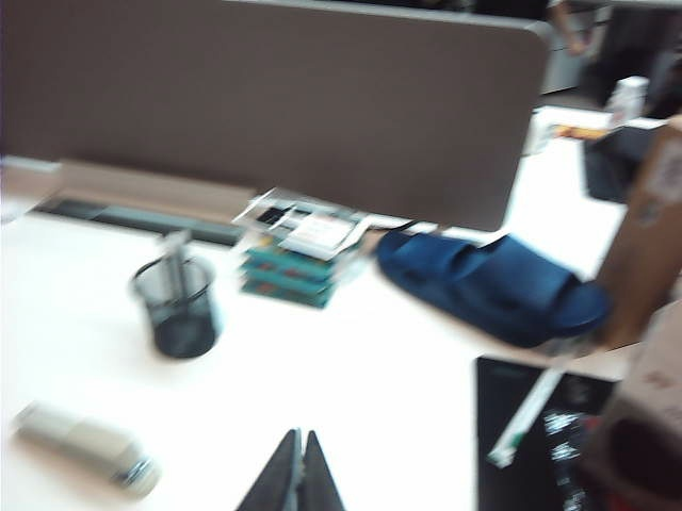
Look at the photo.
How far away does the stapler at 85,447 sit from the point where this was shot?
A. 43.9 centimeters B. 20.9 centimeters
A.
Distance of point 256,405 from the lens?
A. 54.3 centimeters B. 38.3 centimeters C. 77.1 centimeters
A.
Checking: how far is point 16,312 from my camera right now?
A. 154.3 centimeters B. 239.5 centimeters C. 99.4 centimeters D. 64.1 centimeters
D.
Is point 226,355 nearer the camera than point 107,479, or is it the reverse?
A. point 107,479 B. point 226,355
A.
What's farther from the viewpoint: point 243,308 or point 600,155?
A. point 243,308 B. point 600,155
B.
Depth estimate for point 427,212, please.
A. 80.3 centimeters B. 48.6 centimeters
A.
If you measured straight from the stapler at 85,447 to point 107,479 with a ruler, what would you get?
A. 4.7 centimeters B. 10.0 centimeters C. 21.3 centimeters
A.
